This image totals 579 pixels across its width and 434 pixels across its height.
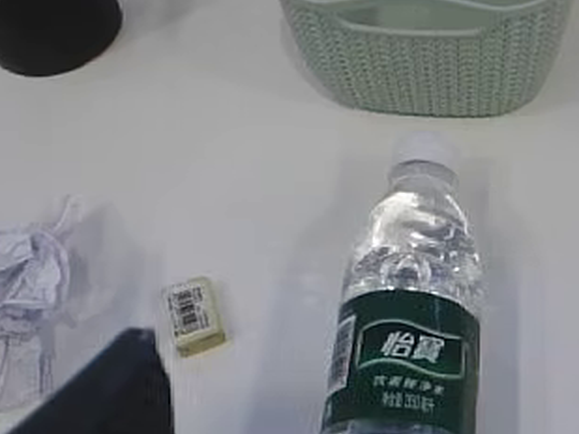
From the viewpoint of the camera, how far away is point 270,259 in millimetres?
453

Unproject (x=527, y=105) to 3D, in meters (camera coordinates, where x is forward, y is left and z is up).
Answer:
(0.479, -0.127, 0.059)

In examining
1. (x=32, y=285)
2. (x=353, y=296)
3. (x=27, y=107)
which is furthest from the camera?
(x=27, y=107)

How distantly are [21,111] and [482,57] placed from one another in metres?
0.269

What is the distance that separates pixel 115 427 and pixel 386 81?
37.7 cm

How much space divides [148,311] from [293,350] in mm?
75

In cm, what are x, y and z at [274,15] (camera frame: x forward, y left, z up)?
(55.1, 0.9, 12.1)

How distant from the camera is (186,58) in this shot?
21.43 inches

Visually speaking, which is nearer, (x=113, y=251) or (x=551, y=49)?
(x=551, y=49)

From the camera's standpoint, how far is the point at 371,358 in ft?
1.150

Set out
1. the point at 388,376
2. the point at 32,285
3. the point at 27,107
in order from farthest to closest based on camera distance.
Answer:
the point at 27,107, the point at 32,285, the point at 388,376

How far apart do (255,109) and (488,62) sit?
141mm

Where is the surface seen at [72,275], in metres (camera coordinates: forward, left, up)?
(0.470, 0.106, -0.028)

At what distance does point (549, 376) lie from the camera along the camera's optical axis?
0.392 m

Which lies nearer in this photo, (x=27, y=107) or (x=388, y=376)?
(x=388, y=376)

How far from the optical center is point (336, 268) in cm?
44.3

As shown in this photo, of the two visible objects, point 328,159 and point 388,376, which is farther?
point 328,159

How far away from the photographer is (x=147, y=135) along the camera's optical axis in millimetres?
515

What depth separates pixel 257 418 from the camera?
0.408 m

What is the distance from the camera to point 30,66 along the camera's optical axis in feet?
1.805

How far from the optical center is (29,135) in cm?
53.0

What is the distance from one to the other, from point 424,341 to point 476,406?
0.120 feet

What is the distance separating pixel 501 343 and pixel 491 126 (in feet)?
0.414
